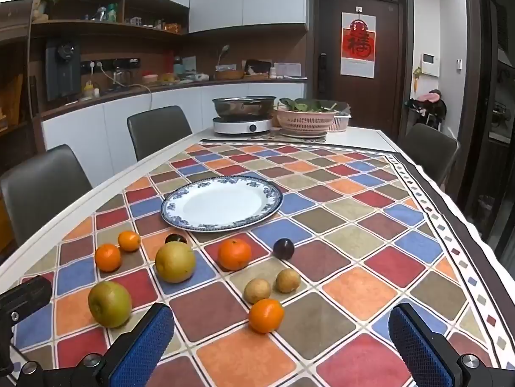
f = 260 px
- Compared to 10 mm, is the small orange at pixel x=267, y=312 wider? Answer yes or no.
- yes
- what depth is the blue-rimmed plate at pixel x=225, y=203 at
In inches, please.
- Estimated at 18.2 in.
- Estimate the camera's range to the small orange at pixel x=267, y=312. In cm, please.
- Somewhere near 22.8 cm.
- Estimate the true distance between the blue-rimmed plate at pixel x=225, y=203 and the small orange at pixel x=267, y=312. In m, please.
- The distance is about 0.279 m.
